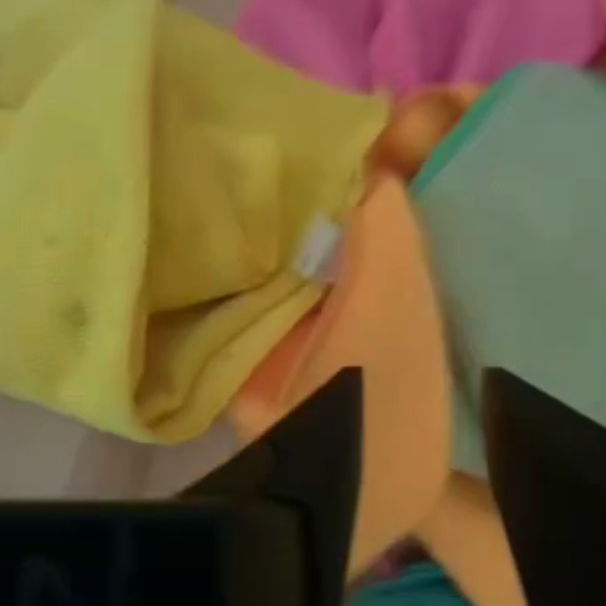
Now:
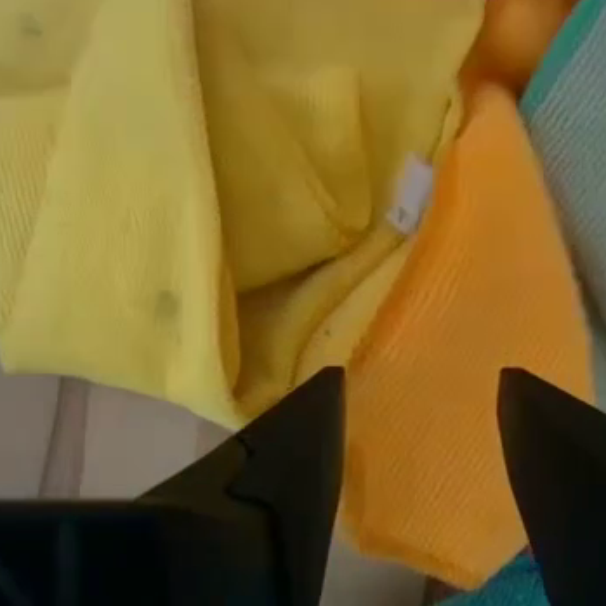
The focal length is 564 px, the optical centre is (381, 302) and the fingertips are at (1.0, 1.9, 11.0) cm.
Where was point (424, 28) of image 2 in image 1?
[339, 119]
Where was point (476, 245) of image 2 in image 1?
[365, 291]
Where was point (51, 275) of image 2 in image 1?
out of view
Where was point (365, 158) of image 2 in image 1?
[278, 213]
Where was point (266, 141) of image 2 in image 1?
[198, 183]
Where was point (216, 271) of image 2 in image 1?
[136, 286]
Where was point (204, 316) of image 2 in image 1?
[116, 327]
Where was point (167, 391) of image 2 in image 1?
[59, 399]
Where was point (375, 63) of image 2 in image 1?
[297, 139]
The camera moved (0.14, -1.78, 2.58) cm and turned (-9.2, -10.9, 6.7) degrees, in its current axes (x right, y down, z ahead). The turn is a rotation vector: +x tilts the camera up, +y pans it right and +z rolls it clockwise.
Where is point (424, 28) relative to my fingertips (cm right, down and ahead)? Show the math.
Match in image 1: (339, 119)
Lens distortion: small
Corrected for the turn = (339, 119) rotated by (9.2, 10.9, -6.7) degrees = (419, 13)
Parallax in y = 13 - 28 = -15 px
Pixels from centre = 13 - 302 = -289 px
Depth = (focal length * move down - pixels from centre * move ahead) / parallax = (564 * (-1.78) - (-289) * 2.58) / (-15) = (-1003.92 - (-745.62)) / (-15) = -258.3 / (-15) = 17.2 cm
Right of the camera = (x - centre x) * depth / focal length = (424 - 381) * 17.2 / 564 = 1.3 cm
Down from the camera = (y - centre y) * depth / focal length = (28 - 302) * 17.2 / 564 = -8.4 cm
Offset = (right, down, depth) - fingertips = (1.3, -8.4, 17.2) - (1.0, 1.9, 11.0) = (0.3, -10.3, 6.2) cm
Between the fingers? no
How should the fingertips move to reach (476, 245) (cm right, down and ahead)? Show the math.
Match in image 1: (365, 291)
Lens distortion: small
Corrected for the turn = (365, 291) rotated by (9.2, 10.9, -6.7) degrees = (467, 194)
Parallax in y = 194 - 245 = -51 px
Pixels from centre = 194 - 302 = -108 px
Depth = (focal length * move down - pixels from centre * move ahead) / parallax = (564 * (-1.78) - (-108) * 2.58) / (-51) = (-1003.92 - (-278.64)) / (-51) = -725.28 / (-51) = 14.2 cm
Right of the camera = (x - centre x) * depth / focal length = (476 - 381) * 14.2 / 564 = 2.4 cm
Down from the camera = (y - centre y) * depth / focal length = (245 - 302) * 14.2 / 564 = -1.4 cm
Offset = (right, down, depth) - fingertips = (2.4, -1.4, 14.2) - (1.0, 1.9, 11.0) = (1.4, -3.3, 3.2) cm
Between the fingers? no
